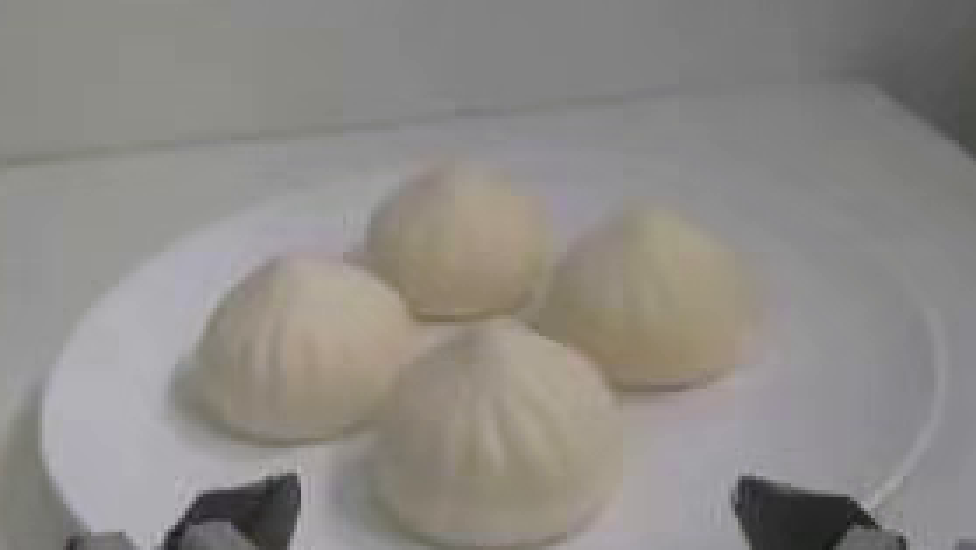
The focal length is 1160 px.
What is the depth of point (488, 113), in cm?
72.0
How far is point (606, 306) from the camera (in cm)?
40.5
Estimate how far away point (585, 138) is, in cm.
67.3
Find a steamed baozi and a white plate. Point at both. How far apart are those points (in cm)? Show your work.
Steamed baozi: at (309, 334), depth: about 38.9 cm
White plate: at (816, 418), depth: about 38.5 cm
Gap in the image plane: about 17.1 cm
Depth gap = 38.9 - 38.5 = 0.4 cm
Total distance = sqrt(gap in the image plane^2 + depth gap^2) = sqrt(17.1^2 + 0.4^2) = 17.1 cm
